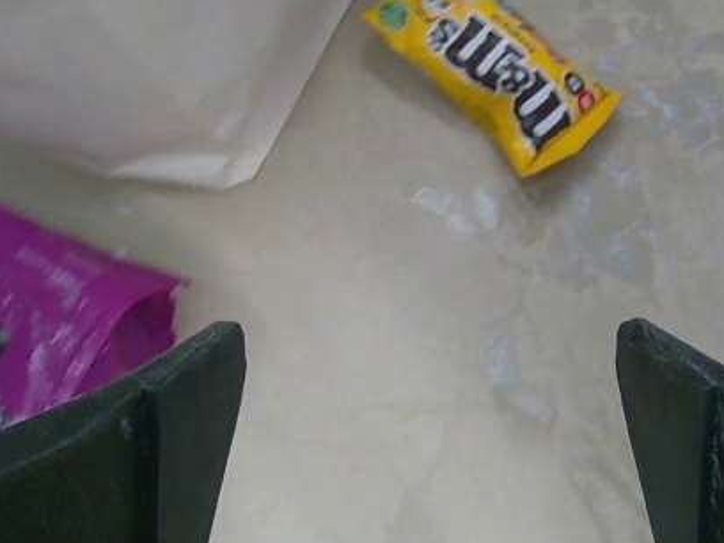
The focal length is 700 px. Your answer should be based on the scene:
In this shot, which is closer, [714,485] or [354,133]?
[714,485]

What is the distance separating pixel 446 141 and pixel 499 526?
0.178m

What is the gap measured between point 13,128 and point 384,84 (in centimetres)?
16.5

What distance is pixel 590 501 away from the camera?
289 mm

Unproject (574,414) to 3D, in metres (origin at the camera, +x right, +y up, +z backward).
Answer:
(0.093, -0.063, -0.298)

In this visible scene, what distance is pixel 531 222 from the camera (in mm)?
321

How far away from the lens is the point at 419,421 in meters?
0.305

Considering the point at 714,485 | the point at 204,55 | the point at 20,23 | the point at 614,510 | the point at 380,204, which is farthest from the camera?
the point at 380,204

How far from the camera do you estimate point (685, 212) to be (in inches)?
12.34

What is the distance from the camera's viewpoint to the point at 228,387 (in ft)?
0.468

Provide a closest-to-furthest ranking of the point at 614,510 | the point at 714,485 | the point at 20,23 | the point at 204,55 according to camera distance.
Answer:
the point at 714,485 → the point at 20,23 → the point at 204,55 → the point at 614,510

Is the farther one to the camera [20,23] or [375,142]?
[375,142]

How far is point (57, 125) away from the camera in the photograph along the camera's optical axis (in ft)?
0.889

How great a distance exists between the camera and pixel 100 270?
27.7 cm

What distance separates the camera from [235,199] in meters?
0.341

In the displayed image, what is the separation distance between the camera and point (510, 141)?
31.0 centimetres

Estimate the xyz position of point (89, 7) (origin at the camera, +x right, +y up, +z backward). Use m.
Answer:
(-0.078, 0.076, -0.207)

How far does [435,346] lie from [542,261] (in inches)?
2.48

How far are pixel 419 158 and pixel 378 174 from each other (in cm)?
2.1

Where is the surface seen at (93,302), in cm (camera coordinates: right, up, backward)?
(-9.9, -1.1, -26.8)

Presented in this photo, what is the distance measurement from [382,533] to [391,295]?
0.337 feet

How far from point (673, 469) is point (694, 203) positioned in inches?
9.35

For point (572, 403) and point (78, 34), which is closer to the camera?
point (78, 34)
